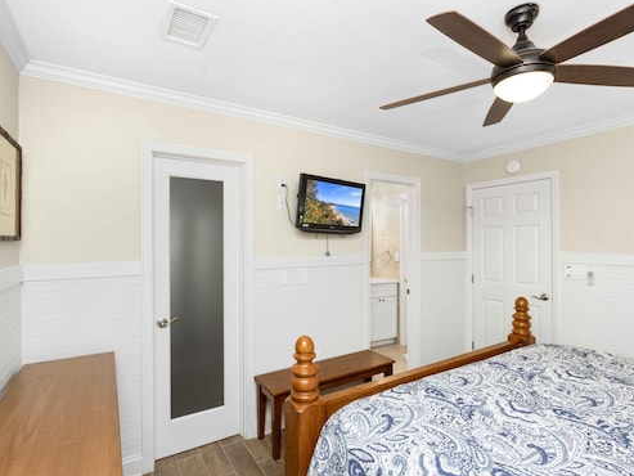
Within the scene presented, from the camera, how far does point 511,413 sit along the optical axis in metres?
1.42

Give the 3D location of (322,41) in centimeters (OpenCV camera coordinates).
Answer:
(3, -97, 175)

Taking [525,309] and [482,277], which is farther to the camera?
[482,277]

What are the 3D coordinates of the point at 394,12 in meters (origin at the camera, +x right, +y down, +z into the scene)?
(0.34, -0.97, 1.52)

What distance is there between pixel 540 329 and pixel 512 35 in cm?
266

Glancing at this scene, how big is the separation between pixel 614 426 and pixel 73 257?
2742 millimetres

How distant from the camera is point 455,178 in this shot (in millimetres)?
3852

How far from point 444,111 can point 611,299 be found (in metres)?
2.04

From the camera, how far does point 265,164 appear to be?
8.81 feet

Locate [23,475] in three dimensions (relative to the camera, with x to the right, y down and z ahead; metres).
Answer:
(-0.82, 0.66, 0.98)

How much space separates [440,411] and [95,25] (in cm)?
230

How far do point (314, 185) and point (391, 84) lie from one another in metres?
0.93

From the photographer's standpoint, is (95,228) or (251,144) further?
(251,144)

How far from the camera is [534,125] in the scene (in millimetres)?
2898

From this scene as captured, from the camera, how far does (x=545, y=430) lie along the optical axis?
1.29 meters

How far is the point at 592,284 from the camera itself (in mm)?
2860

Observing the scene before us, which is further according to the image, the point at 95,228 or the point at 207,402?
the point at 207,402

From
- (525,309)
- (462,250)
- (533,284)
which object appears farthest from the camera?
(462,250)

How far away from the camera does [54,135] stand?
2026 millimetres

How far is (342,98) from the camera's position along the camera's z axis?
241 centimetres

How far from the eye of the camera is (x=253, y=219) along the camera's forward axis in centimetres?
261

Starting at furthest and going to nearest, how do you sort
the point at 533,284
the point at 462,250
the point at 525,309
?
the point at 462,250, the point at 533,284, the point at 525,309

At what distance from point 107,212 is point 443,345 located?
3308 millimetres
